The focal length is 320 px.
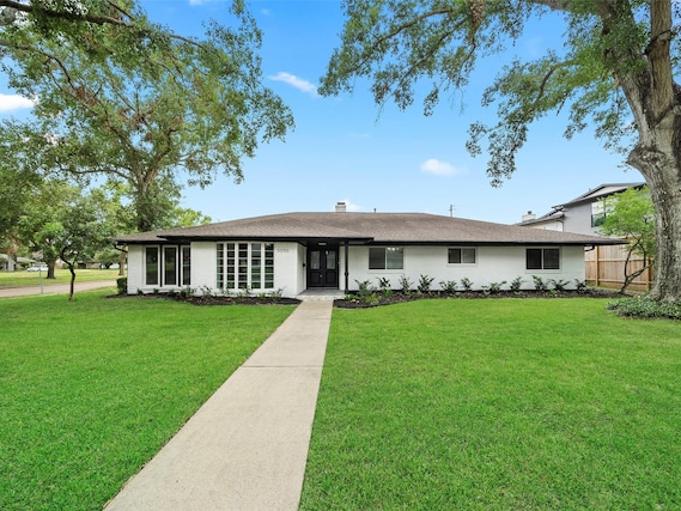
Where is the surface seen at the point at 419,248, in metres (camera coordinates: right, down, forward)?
(3.53, -0.31, 14.09)

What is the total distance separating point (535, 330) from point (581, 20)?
8.71 meters

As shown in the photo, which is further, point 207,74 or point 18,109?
point 18,109

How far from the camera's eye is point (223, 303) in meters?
11.7

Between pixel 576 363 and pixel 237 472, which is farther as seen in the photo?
pixel 576 363

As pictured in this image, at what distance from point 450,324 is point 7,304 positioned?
15.6 metres

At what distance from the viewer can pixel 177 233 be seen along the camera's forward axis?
12.4 metres

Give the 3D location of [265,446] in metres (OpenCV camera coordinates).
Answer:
(-0.64, 1.63, 2.73)

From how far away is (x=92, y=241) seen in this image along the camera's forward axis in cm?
1230

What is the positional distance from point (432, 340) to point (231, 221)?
13.3 metres

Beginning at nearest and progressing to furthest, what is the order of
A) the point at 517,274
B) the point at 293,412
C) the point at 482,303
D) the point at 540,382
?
the point at 293,412, the point at 540,382, the point at 482,303, the point at 517,274

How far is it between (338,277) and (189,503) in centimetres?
1326

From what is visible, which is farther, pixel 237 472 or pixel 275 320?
pixel 275 320

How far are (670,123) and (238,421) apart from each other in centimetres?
1180

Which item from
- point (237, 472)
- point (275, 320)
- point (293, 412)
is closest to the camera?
point (237, 472)

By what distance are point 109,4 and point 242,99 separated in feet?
11.7

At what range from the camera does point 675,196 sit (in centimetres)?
797

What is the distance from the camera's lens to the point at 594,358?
16.2ft

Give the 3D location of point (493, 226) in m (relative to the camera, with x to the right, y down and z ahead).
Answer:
(7.74, -1.44, 15.91)

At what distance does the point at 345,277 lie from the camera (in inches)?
526

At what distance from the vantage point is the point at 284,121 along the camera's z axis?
10.6 metres

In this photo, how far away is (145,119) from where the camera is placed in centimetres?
1642

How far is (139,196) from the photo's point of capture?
17641 mm
